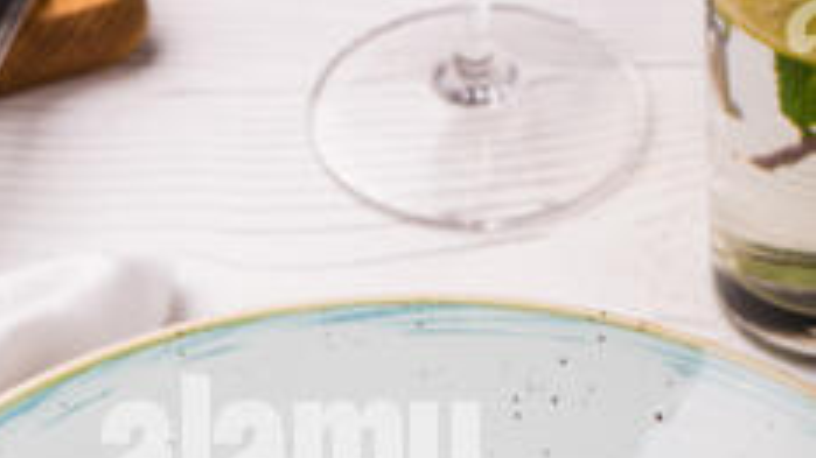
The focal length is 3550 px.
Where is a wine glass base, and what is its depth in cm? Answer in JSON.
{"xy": [481, 127], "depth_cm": 86.5}
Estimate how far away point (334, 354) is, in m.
0.729
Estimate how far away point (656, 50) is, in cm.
88.1
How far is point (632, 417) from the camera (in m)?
0.716
